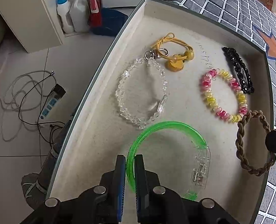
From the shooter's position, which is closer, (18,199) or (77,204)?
(77,204)

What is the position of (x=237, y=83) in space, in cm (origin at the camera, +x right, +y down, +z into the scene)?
(13.4, -4.0, 18.0)

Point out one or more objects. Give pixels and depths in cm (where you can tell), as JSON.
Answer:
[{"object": "clear bead bracelet", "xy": [126, 101]}, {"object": "pink-and-yellow coil bracelet", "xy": [212, 101]}, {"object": "yellow cord charm", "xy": [176, 58]}, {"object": "green translucent bangle", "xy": [169, 126]}, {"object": "black beaded clip", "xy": [239, 70], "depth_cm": 18.8}, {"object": "cream tray", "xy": [90, 89], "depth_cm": 13.8}]

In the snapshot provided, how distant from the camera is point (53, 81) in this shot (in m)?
0.781

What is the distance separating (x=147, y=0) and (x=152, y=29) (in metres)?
0.048

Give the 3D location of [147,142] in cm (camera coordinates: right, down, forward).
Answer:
(1.0, 3.0, 15.3)

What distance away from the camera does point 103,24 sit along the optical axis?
834 millimetres

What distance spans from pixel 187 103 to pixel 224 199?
4.83 inches

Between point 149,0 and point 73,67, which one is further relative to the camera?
point 73,67

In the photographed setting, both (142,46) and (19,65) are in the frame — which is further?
(19,65)

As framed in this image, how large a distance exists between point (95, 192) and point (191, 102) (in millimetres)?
141

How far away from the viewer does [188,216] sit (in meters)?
0.061

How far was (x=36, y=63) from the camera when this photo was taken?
0.811 meters

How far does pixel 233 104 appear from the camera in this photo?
178 millimetres

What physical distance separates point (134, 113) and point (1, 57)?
1284 millimetres

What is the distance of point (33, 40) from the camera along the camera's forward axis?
753 millimetres

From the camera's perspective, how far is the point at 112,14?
89.8 centimetres

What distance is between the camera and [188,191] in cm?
13.7
